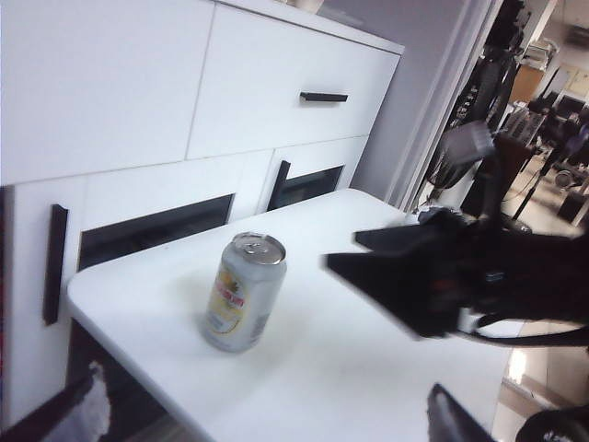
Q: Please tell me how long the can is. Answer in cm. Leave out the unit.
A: 12.6
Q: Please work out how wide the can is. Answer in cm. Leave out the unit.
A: 6.2
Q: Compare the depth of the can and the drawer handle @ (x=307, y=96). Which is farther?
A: drawer handle
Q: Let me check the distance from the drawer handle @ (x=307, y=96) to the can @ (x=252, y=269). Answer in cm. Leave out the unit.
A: 40.6
